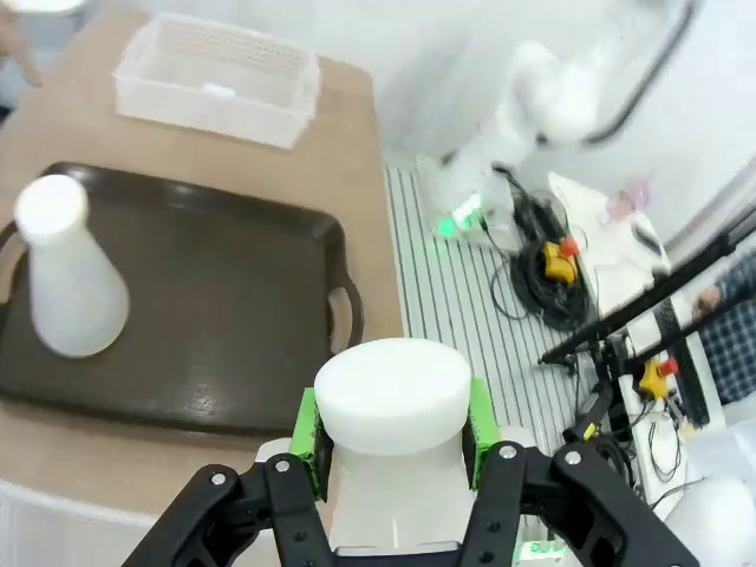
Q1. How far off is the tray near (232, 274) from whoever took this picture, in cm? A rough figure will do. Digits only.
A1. 46

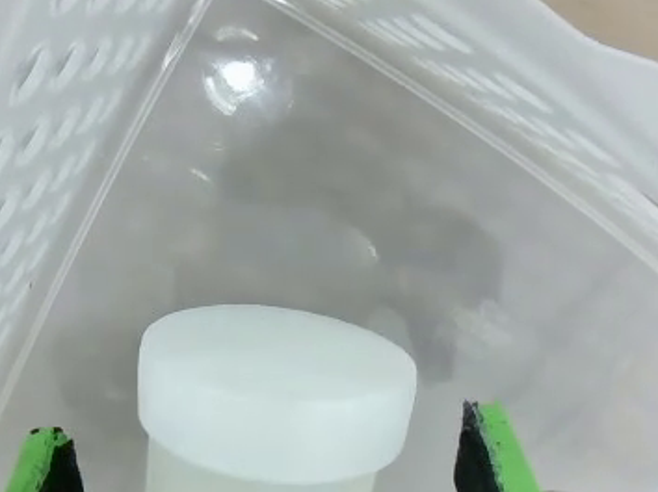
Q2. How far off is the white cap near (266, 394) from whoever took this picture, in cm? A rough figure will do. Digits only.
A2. 11

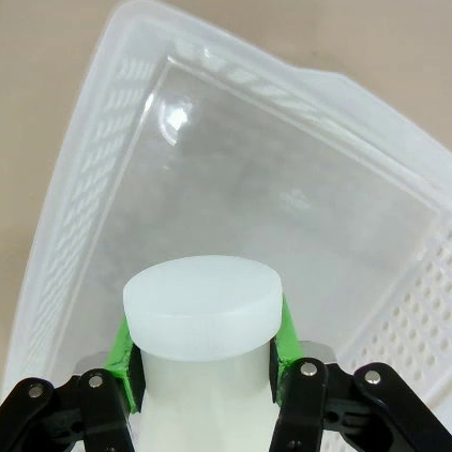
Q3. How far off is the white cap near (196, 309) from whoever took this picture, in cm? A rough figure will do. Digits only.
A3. 11

